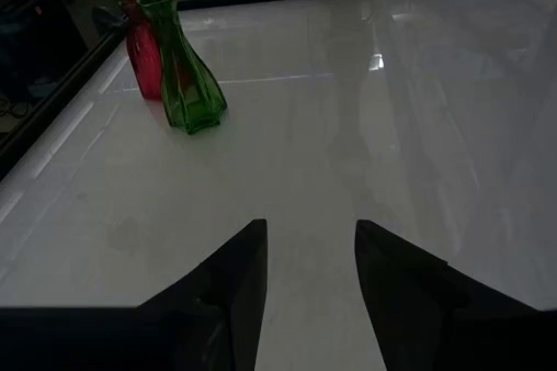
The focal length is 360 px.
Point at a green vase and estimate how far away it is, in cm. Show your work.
Location: (191, 92)
Endpoints: (156, 2), (203, 128)
Span in pixels = sqrt((203 - 156)^2 + (128 - 2)^2) = 134 px
Actual span: about 12.4 cm
Depth = focal length * actual span / span in pixels = 360 * 12.4 / 134 = 33.3 cm
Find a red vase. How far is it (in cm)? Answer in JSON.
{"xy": [143, 48], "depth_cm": 37.5}
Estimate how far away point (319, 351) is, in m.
0.208
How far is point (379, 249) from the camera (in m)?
0.085
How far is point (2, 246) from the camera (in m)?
0.297
